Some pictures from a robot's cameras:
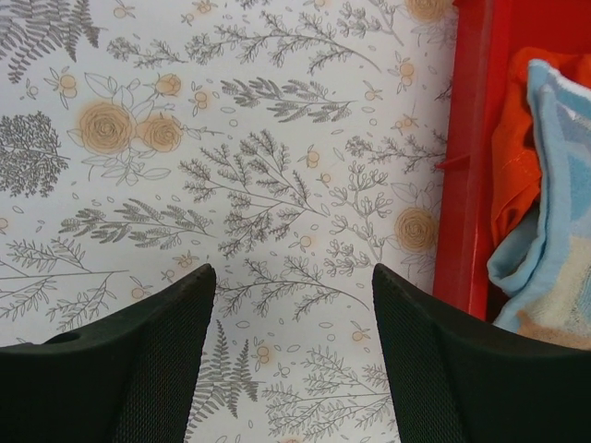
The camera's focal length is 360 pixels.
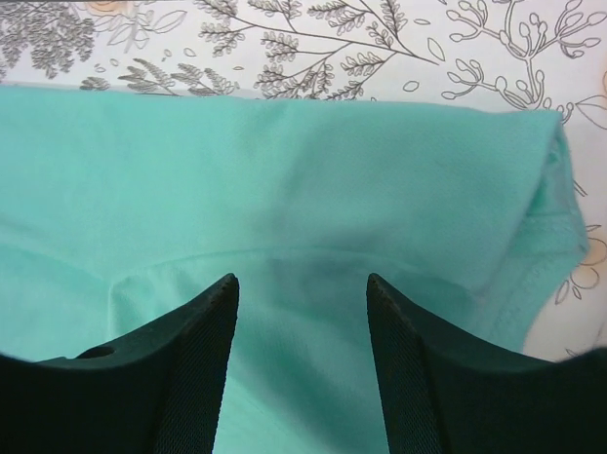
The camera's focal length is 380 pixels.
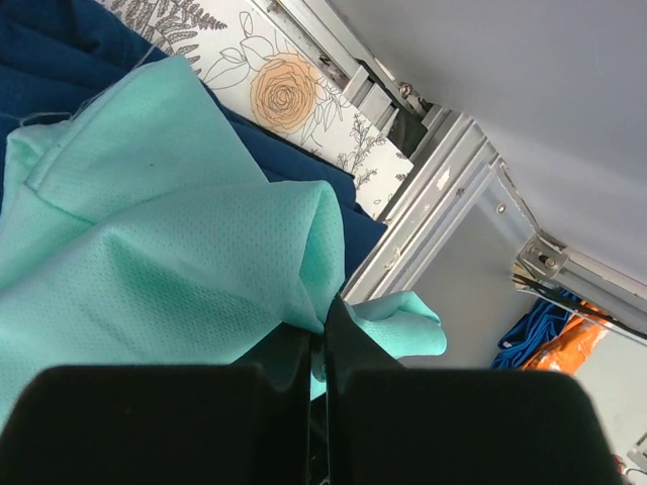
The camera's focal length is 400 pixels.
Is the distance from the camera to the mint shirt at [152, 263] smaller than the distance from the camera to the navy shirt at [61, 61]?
yes
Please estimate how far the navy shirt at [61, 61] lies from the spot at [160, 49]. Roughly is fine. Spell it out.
five centimetres
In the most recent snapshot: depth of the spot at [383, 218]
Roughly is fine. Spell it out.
thirty-one centimetres
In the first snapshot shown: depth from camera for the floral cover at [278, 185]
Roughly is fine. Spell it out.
twenty-nine centimetres
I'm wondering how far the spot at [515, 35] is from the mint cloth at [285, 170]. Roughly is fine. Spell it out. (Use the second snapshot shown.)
eleven centimetres
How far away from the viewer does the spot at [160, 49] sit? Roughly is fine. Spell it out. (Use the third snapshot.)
seventeen centimetres
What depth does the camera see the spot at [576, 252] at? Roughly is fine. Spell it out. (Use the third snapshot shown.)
forty-seven centimetres
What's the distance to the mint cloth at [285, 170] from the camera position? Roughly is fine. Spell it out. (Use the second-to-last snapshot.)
seventeen centimetres
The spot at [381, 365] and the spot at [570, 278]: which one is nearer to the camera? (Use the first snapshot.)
the spot at [570, 278]
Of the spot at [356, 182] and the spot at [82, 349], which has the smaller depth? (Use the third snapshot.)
the spot at [82, 349]
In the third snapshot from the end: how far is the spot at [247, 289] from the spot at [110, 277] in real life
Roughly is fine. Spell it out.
ten centimetres
